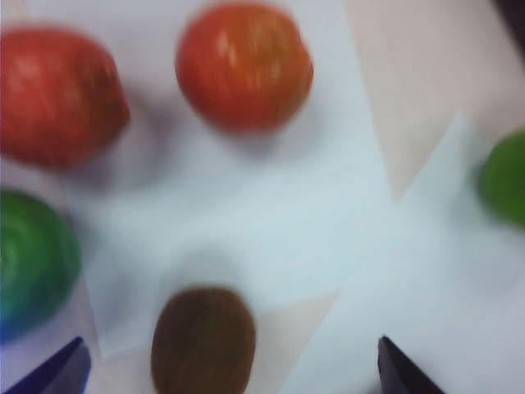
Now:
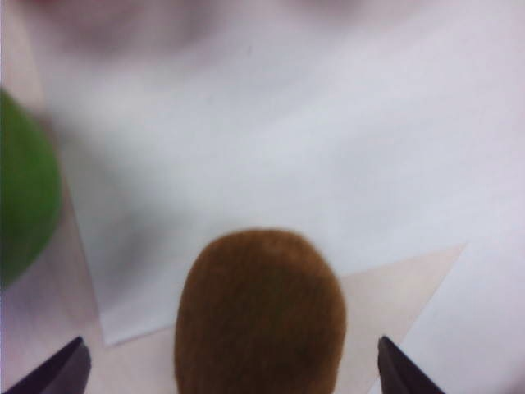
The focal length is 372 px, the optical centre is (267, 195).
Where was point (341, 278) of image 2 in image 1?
[261, 313]
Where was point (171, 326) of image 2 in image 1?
[147, 346]
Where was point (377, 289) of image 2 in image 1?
[284, 321]
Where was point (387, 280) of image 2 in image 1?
[290, 315]
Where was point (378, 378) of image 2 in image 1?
on the gripper
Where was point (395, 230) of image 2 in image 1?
[296, 282]
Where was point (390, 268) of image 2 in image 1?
[293, 307]
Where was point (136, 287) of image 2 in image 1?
[125, 319]
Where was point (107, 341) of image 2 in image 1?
[103, 355]
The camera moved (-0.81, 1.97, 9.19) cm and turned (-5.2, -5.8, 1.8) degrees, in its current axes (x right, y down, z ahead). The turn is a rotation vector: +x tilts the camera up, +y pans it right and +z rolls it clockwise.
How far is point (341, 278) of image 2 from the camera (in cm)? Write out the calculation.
Match in image 1: (261, 313)
Lens distortion: small
With the camera's turn undone = (261, 313) rotated by (5.2, 5.8, -1.8) degrees = (302, 277)
Shift in x = 302 − 341 = -39 px
Pixels from centre = 302 − 267 = 35 px
Depth = (focal length × move right − pixels from centre × move ahead) ÷ shift = (372 × (-0.81) − 35 × 9.19) ÷ (-39) = (-301.32 − 321.65) ÷ (-39) = -622.97 ÷ (-39) = 16.0 cm
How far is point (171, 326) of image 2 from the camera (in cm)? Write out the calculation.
Match in image 1: (147, 346)
Lens distortion: small
With the camera's turn undone = (147, 346) rotated by (5.2, 5.8, -1.8) degrees = (194, 308)
Shift in x = 194 − 171 = 23 px
Pixels from centre = 194 − 267 = -73 px
Depth = (focal length × move right − pixels from centre × move ahead) ÷ shift = (372 × (-0.81) − (-73) × 9.19) ÷ 23 = (-301.32 − (-670.87)) ÷ 23 = 369.55 ÷ 23 = 16.1 cm
